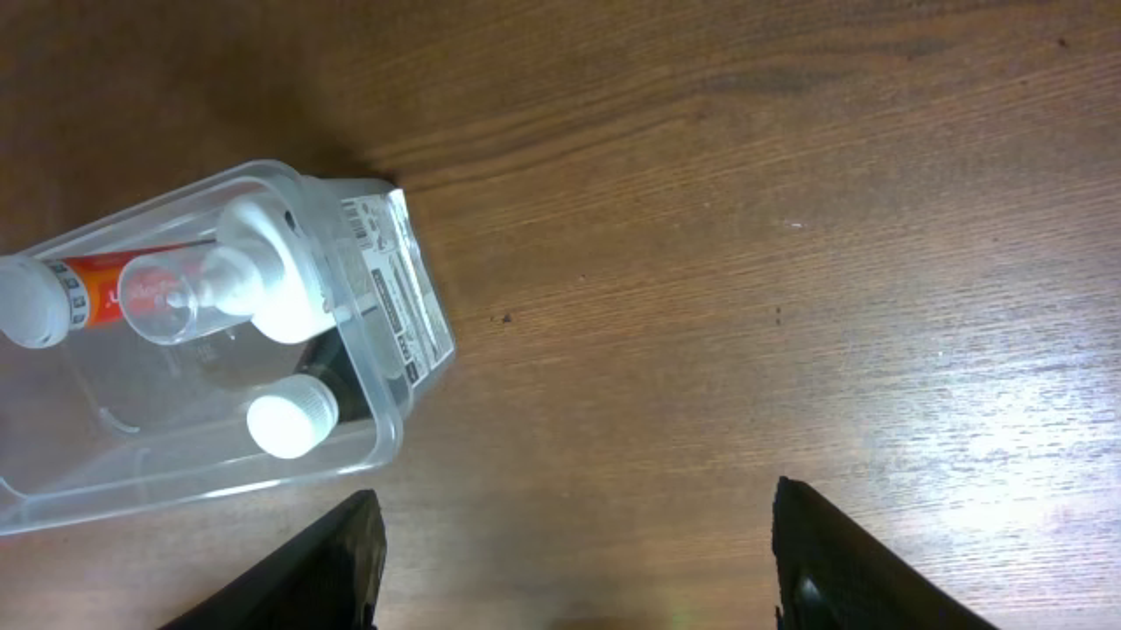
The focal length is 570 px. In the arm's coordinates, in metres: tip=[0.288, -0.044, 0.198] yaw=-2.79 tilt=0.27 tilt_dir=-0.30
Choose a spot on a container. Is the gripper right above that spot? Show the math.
Container: pixel (126, 440)
Going straight down, the gripper lands at: (645, 276)
Offset right in the image ≈ -0.369 m
Offset up in the image ≈ -0.141 m
Image right, in the arm's axes = (cos(yaw), sin(yaw)) = (cos(-2.79), sin(-2.79)) = (-0.939, -0.344)
Image up, in the arm's axes = (-sin(yaw), cos(yaw)) = (0.344, -0.939)
Move = offset right × image right + offset up × image up = -0.369 × (-0.939, -0.344) + (-0.141) × (0.344, -0.939) = (0.298, 0.259) m
Target = tip + move = (0.288, -0.044) + (0.298, 0.259) = (0.586, 0.215) m
Length of the move = √(0.298² + 0.259²) = 0.395 m
Lined up (within 0.02 m)? 0.395 ≥ 0.02, so no
